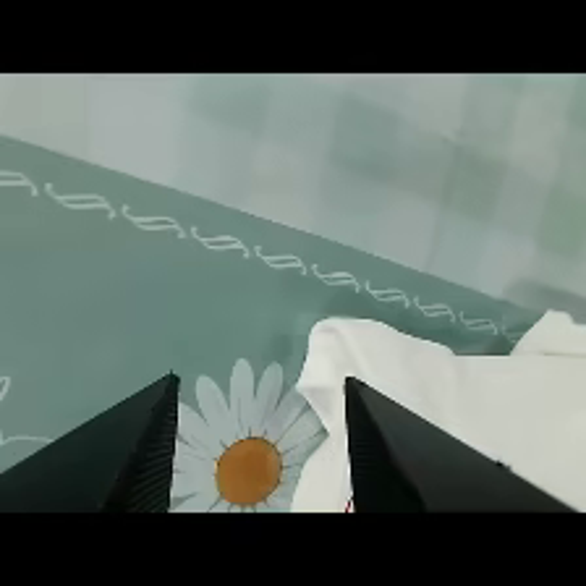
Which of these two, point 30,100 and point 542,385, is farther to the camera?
point 542,385

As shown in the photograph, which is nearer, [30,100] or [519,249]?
[30,100]

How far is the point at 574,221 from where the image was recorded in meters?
0.408

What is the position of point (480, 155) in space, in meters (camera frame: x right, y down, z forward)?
(0.123, -0.088, 0.373)

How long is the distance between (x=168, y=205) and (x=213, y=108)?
0.173ft

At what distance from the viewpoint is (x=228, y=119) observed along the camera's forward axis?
12.22 inches

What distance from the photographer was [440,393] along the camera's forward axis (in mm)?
368

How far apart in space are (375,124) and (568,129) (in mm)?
143

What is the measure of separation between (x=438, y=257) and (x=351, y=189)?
0.229 feet

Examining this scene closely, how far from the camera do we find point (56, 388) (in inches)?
11.27

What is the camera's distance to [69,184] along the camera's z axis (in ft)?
0.927

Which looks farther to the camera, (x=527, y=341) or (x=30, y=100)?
(x=527, y=341)

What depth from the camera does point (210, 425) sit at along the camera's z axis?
317mm

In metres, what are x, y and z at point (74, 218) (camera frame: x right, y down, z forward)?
(-0.090, -0.038, 0.284)

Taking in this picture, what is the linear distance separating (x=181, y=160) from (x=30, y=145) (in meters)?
0.068

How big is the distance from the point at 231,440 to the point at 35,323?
0.113 m

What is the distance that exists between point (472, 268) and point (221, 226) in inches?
6.33

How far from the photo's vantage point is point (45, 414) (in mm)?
285

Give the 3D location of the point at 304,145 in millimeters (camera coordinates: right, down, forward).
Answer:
(17, -82, 328)

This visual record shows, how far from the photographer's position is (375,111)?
34.3cm

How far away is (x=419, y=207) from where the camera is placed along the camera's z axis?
0.359m
